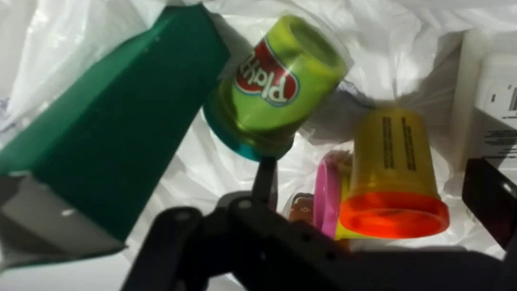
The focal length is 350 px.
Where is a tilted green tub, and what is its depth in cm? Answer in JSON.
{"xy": [271, 86], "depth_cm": 14.8}
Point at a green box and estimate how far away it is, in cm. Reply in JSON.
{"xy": [119, 104], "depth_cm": 11.5}
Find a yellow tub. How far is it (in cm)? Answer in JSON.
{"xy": [393, 152], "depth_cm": 16.8}
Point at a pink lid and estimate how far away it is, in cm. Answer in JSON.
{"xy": [326, 196], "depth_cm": 20.2}
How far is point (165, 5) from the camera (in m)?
0.138
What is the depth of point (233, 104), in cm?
15.7
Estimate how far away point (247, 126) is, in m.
0.157
